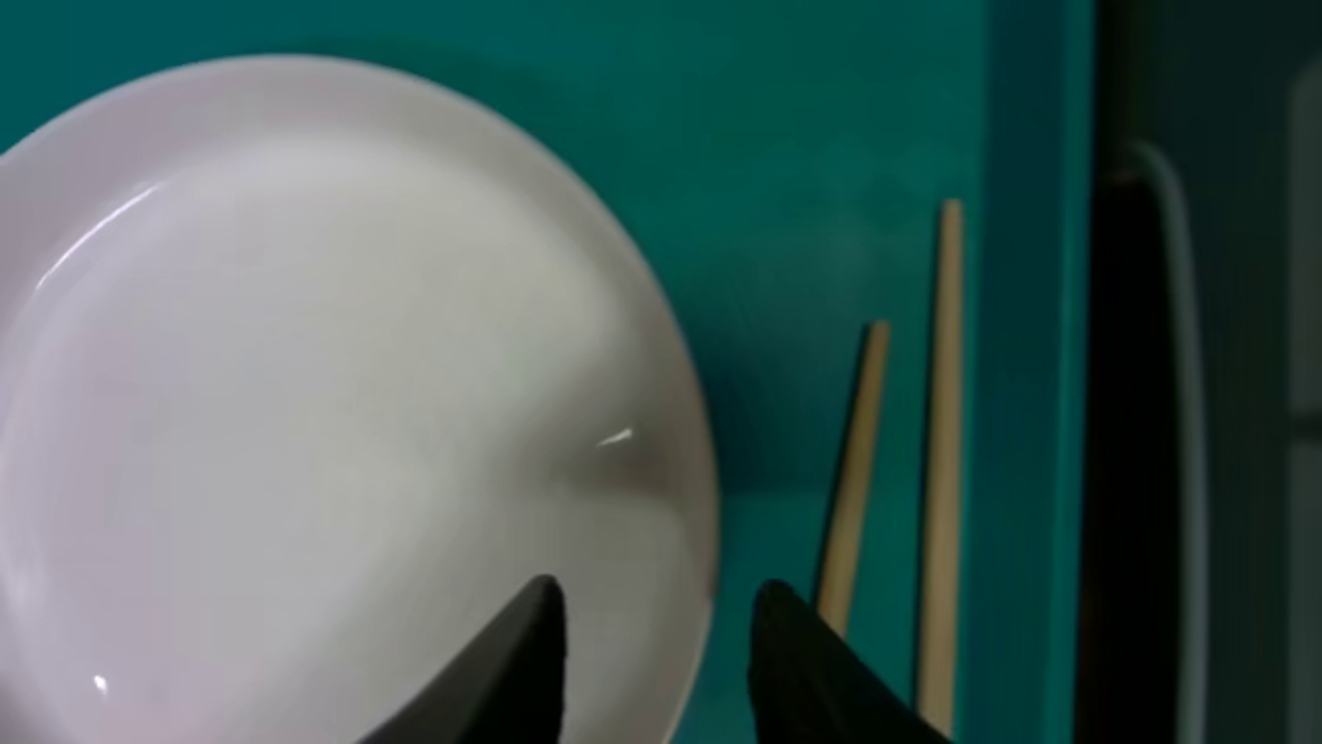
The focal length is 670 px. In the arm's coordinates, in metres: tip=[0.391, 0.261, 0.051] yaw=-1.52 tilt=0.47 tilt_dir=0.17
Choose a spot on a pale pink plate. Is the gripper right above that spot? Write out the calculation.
Pale pink plate: pixel (312, 393)
Where the gripper would land: (666, 551)
Error right in the picture: about -0.076 m
Error up in the picture: about 0.031 m
Picture right, in the arm's axes = (cos(yaw), sin(yaw)) = (cos(-1.52), sin(-1.52)) = (0.051, -0.999)
Picture up, in the arm's axes = (-sin(yaw), cos(yaw)) = (0.999, 0.051)
Move = error right * picture right + error up * picture up = -0.076 * (0.051, -0.999) + 0.031 * (0.999, 0.051) = (0.027, 0.078) m
Target = tip + move = (0.391, 0.261) + (0.027, 0.078) = (0.418, 0.339) m
Distance to move = sqrt(0.027^2 + 0.078^2) = 0.083 m
Lined up (within 0.02 m)? 0.083 >= 0.02, so no
